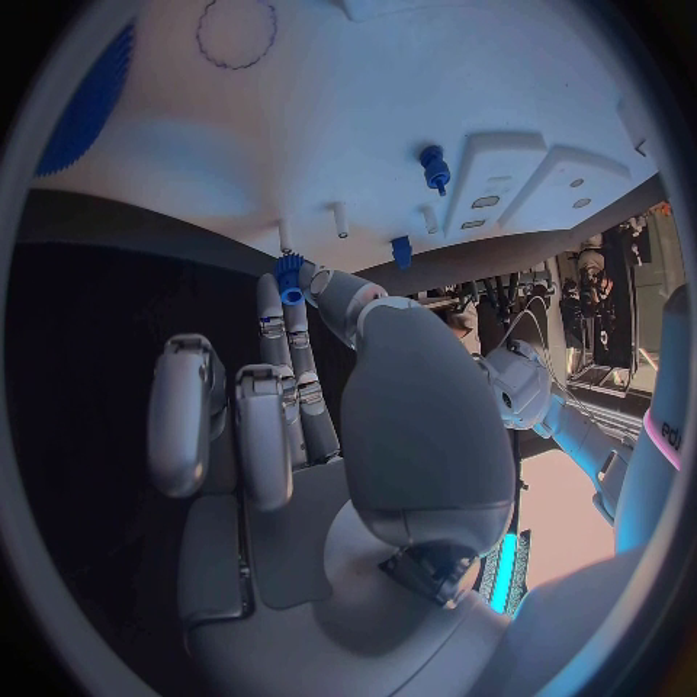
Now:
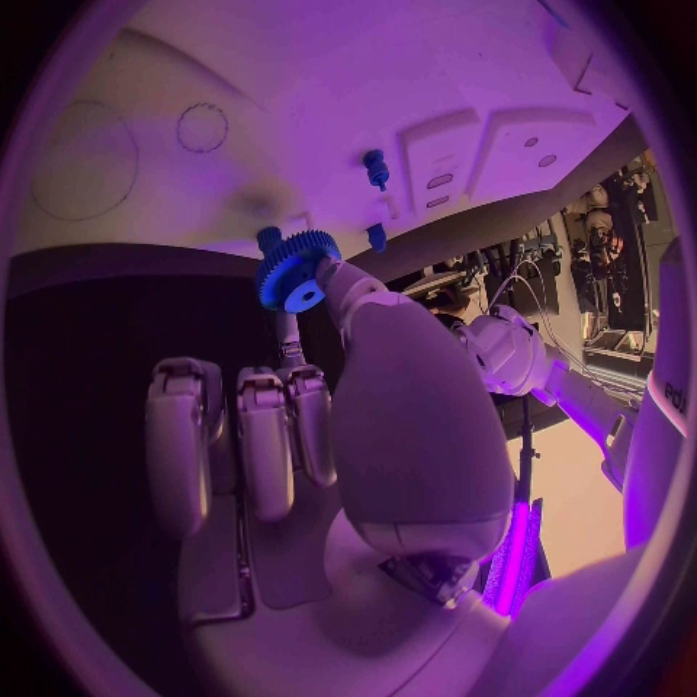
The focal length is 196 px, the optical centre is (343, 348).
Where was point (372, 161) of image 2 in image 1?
[431, 159]
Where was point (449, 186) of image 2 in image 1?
[491, 210]
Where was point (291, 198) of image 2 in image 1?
[325, 180]
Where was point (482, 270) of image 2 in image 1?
[476, 299]
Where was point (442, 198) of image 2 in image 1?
[478, 221]
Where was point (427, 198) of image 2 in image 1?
[466, 217]
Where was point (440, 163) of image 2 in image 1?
[495, 182]
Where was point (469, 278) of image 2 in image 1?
[463, 305]
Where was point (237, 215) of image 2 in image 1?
[252, 187]
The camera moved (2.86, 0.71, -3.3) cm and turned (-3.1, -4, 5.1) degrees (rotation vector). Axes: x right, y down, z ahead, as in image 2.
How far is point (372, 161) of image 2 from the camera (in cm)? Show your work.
In image 1: (431, 159)
Lens distortion: too large to triangulate
Depth ≈ 10.9 cm
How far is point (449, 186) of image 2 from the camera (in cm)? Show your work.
In image 1: (491, 210)
Lens distortion: too large to triangulate
Depth ≈ 14.6 cm
